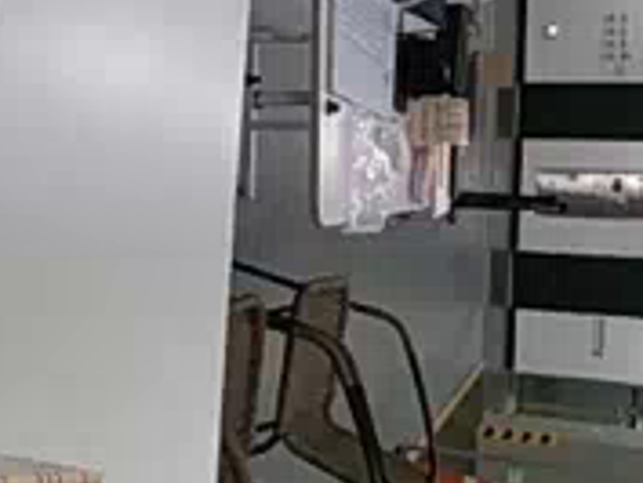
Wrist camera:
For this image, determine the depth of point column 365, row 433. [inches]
I'd estimate 68.9 in.

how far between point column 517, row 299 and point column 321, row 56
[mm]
Best guess: 8809 mm.

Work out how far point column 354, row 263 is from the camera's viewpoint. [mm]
Close to 4333 mm.

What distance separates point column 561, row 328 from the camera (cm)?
Roughly 951.1 cm from the viewpoint.

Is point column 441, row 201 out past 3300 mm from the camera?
no

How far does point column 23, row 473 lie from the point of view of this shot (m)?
Approximately 0.316 m.

